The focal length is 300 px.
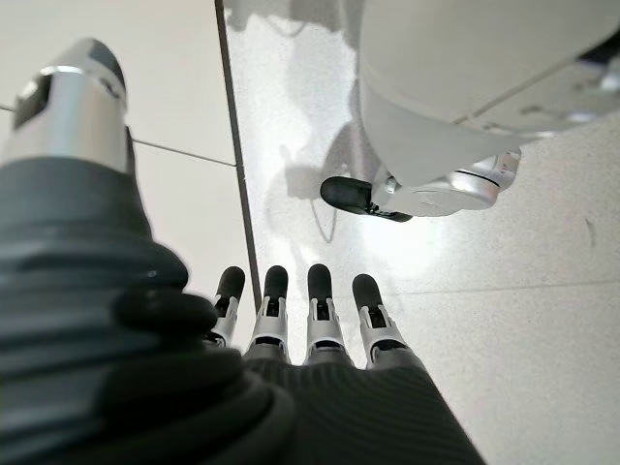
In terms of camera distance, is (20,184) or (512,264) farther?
(512,264)

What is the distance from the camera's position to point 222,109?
22.30 inches

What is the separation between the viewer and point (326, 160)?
628 millimetres

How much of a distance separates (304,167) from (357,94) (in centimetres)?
17.6

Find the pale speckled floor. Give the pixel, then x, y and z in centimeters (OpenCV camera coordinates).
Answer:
[466,251], at (33.1, 6.7, 58.3)

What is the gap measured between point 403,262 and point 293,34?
51.0 cm

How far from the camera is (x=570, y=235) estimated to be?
21.86 inches

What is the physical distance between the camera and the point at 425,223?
59.3 centimetres

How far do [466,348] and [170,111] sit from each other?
0.648m

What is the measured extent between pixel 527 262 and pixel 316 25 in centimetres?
60.1

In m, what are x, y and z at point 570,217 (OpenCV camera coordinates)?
(0.494, 0.003, 0.555)

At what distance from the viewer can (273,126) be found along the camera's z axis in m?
0.645

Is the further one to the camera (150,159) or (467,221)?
(467,221)

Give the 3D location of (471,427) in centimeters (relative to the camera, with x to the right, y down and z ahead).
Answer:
(33.6, 39.2, 58.3)

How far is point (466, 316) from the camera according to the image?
0.586 metres

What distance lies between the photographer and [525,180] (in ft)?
1.852

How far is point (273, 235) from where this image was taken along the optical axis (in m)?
0.651
